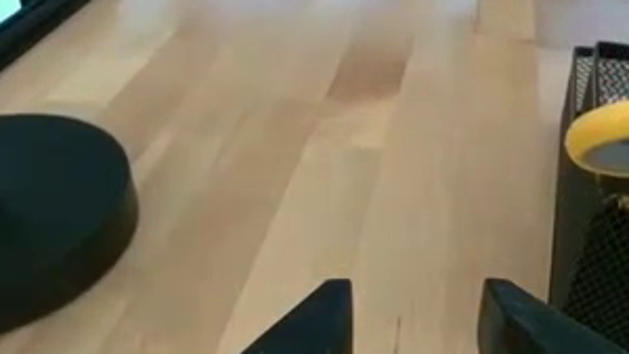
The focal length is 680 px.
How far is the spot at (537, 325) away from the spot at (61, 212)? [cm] 28.7 centimeters
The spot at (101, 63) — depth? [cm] 51.3 centimeters
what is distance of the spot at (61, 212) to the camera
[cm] 33.0 centimeters
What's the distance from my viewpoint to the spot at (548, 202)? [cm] 36.8 centimeters
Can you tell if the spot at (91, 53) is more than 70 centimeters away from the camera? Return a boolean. false
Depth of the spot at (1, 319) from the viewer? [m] 0.299 meters
